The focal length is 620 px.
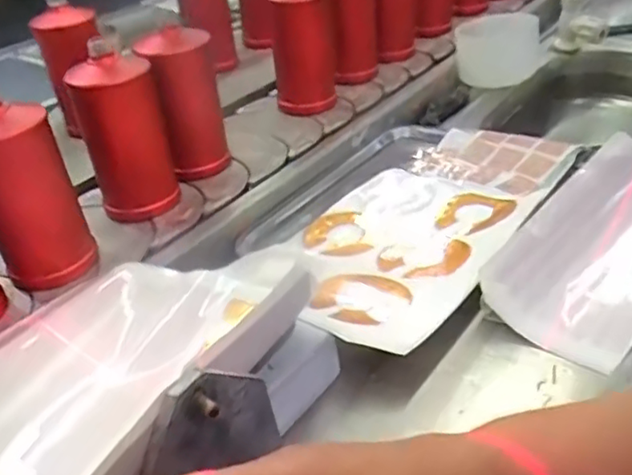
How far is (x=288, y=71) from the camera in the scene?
91.2 centimetres

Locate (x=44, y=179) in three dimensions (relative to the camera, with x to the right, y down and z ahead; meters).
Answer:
(-0.252, -0.054, 0.580)

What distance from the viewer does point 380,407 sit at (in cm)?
49.1

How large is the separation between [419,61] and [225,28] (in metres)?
0.353

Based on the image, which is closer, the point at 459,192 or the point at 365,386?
the point at 365,386

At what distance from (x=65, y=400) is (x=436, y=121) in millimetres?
668

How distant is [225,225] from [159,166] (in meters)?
0.135

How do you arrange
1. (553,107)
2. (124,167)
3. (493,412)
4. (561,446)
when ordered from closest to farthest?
(561,446)
(493,412)
(124,167)
(553,107)

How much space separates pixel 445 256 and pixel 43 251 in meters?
0.386

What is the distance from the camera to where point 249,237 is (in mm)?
657

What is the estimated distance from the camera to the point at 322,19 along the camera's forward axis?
2.969ft

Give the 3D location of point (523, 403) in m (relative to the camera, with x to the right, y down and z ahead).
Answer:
(0.153, 0.123, 0.461)

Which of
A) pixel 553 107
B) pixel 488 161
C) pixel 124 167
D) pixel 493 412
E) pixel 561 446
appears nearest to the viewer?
pixel 561 446

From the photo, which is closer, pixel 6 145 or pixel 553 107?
pixel 6 145

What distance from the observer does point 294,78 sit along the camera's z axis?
91.4 centimetres

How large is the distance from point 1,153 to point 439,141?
535mm

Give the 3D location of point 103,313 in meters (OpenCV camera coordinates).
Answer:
(-0.178, 0.064, 0.524)

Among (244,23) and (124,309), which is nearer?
(124,309)

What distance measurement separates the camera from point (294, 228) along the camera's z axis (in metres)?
0.697

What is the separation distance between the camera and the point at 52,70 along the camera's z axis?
0.883 metres

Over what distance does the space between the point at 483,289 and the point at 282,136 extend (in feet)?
1.334

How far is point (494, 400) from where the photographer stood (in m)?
0.462

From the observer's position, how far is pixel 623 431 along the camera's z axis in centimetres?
27.1
